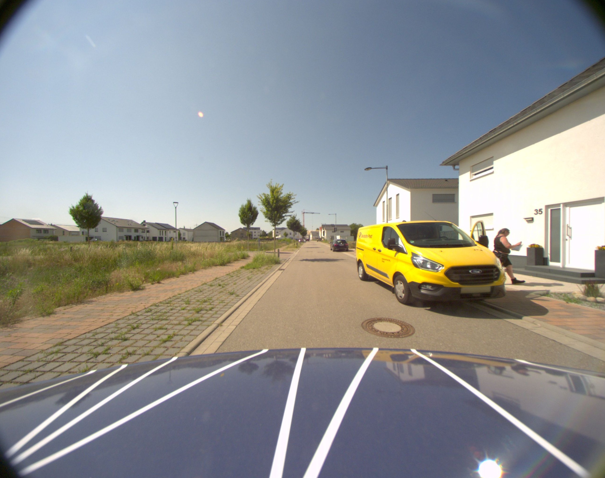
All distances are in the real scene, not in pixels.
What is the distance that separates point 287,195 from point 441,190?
12.7m

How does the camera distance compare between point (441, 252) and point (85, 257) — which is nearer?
point (441, 252)

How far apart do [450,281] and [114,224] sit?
9813cm

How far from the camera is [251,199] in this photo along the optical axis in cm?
2476

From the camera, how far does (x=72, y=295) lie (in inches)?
196

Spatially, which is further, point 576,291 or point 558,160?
point 558,160

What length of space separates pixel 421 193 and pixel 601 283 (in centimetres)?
1279

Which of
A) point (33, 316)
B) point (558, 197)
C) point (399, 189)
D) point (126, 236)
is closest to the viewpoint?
point (33, 316)

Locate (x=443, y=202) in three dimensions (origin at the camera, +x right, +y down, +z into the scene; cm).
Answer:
(1171, -299, 1766)

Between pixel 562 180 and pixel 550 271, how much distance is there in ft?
10.3

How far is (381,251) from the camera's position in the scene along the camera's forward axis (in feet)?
19.5

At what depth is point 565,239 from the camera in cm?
715

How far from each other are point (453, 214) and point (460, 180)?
6.68m

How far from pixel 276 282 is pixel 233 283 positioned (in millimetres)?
1649

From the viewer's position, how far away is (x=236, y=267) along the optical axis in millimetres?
12626

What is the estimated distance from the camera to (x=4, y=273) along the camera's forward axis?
41.3ft

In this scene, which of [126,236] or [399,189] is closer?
[399,189]

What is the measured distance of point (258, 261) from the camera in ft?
43.8

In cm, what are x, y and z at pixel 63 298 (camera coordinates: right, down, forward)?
(-541, 134, 488)

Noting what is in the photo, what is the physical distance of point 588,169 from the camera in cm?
651

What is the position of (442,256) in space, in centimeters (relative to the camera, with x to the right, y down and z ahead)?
(289, 37, 439)

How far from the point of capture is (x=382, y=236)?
593cm

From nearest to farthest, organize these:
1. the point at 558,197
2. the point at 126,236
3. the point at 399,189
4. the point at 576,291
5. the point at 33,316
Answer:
the point at 33,316
the point at 576,291
the point at 558,197
the point at 399,189
the point at 126,236
